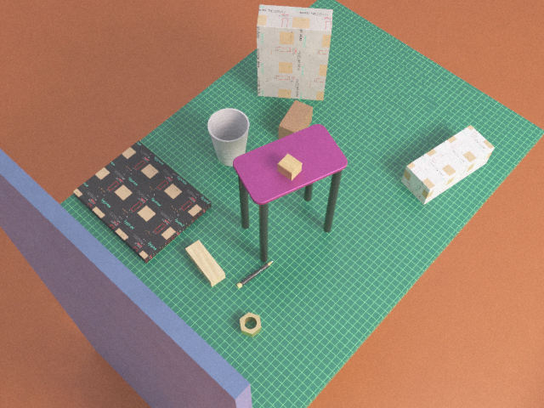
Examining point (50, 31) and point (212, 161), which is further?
point (50, 31)

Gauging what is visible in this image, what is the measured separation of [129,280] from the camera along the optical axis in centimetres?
63.7

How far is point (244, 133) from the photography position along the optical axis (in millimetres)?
1389

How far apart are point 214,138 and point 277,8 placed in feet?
1.02

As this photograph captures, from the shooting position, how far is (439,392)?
192.5cm

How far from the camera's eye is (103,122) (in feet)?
7.96

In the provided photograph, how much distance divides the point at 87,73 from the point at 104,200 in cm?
136.5

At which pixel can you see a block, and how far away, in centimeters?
[205,263], 127.2 centimeters

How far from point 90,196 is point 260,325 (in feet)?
1.52

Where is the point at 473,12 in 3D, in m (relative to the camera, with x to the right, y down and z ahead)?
(0.870, -0.830, 2.743)

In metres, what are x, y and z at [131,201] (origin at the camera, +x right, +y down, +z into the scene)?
(-0.299, -0.006, 1.347)

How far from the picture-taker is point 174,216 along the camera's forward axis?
4.361 ft

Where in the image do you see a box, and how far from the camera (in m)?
(142, 201), 1.347 m

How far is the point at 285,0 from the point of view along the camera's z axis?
2.77m

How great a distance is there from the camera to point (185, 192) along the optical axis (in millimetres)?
1359

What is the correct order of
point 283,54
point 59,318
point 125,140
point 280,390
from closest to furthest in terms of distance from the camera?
point 280,390, point 283,54, point 59,318, point 125,140

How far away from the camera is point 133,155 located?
1.41m

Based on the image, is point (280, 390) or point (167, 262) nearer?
point (280, 390)

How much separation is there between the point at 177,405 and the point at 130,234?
37.0 centimetres
